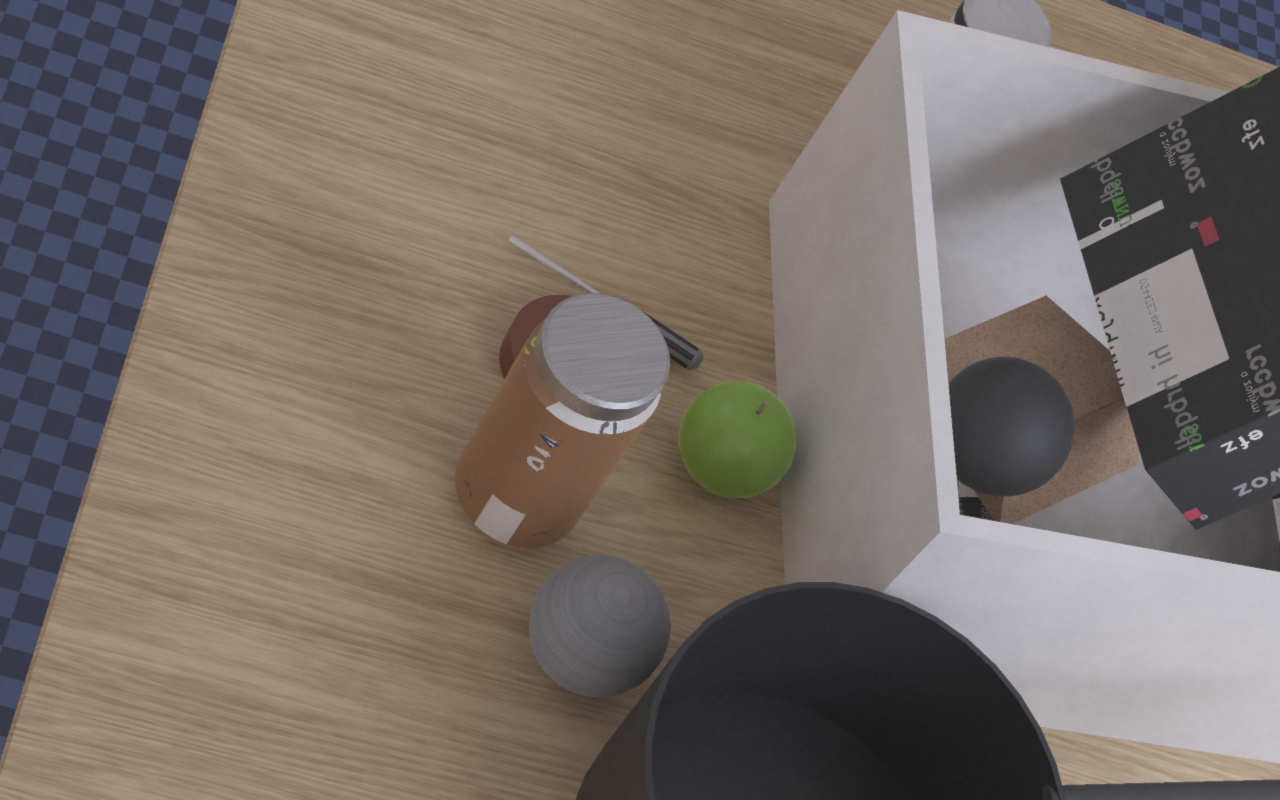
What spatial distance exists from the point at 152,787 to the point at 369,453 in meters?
0.21

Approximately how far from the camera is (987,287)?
134.9 cm

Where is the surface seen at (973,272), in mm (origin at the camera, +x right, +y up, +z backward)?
(190, 73, -1351)

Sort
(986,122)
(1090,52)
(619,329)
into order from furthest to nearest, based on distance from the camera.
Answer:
(1090,52) > (986,122) > (619,329)

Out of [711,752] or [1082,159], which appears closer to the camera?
[711,752]

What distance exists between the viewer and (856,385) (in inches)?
45.54

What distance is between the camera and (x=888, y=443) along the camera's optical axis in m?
1.11

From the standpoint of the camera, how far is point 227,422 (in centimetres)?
113.7

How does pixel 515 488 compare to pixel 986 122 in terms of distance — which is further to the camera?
pixel 986 122

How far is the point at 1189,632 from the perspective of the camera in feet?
3.67

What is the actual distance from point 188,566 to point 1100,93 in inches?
20.74

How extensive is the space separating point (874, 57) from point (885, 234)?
0.362ft

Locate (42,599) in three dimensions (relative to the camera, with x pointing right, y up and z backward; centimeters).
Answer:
(-46.7, -15.6, -185.0)

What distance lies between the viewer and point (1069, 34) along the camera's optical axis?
4.879ft

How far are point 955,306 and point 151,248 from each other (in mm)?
938

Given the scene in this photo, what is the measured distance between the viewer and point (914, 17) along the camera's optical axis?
1195 millimetres

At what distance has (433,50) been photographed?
1301mm
